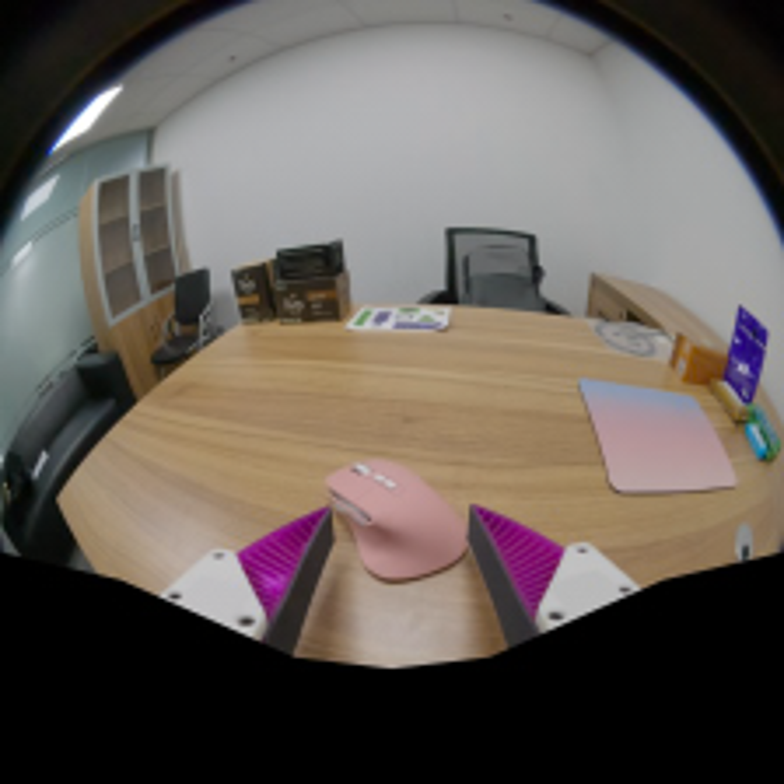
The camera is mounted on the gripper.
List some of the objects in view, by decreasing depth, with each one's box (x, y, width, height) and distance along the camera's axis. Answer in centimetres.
1. black office chair: [150, 270, 74, 108]; 199.5 cm
2. black office chair: [420, 228, 150, 87]; 113.1 cm
3. brown cardboard box: [231, 259, 45, 63]; 62.9 cm
4. white printed paper: [346, 308, 106, 24]; 61.9 cm
5. brown cardboard box: [273, 270, 77, 56]; 60.8 cm
6. pink computer mouse: [326, 458, 143, 123]; 19.3 cm

